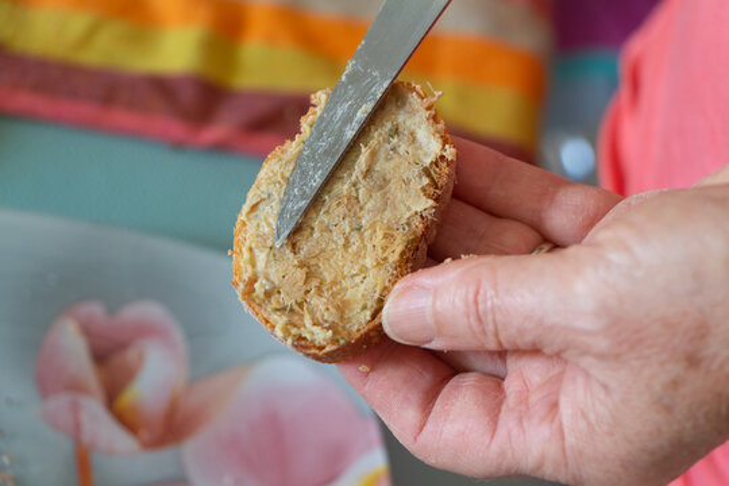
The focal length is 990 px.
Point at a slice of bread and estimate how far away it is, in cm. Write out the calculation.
Pixel: (346, 228)
Opposite edges: (273, 334), (435, 99)
Size in pixels = sqrt((435 - 273)^2 + (334 - 99)^2) = 285 px
True size: about 7.8 cm
Distance from the camera = focal length * true size / size in pixels = 990 * 7.8 / 285 = 27.1 cm
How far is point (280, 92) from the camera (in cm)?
39.3
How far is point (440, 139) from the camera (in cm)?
27.3
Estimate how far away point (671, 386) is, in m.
0.231
